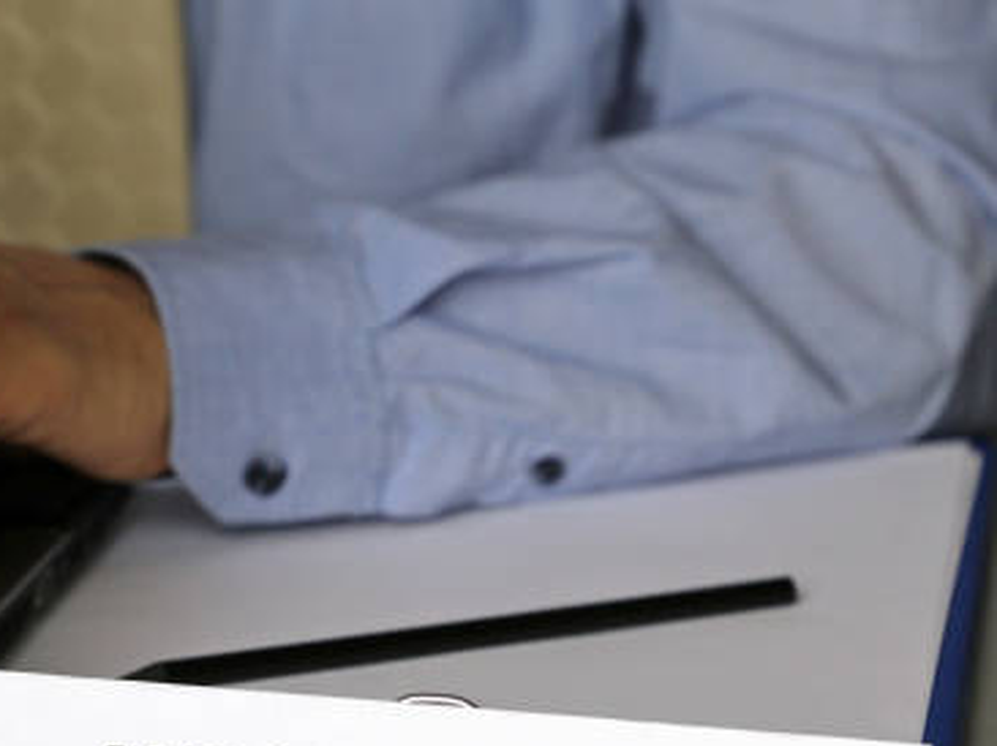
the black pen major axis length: 164 millimeters.
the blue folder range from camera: 744 millimeters.
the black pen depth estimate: 755 millimeters.
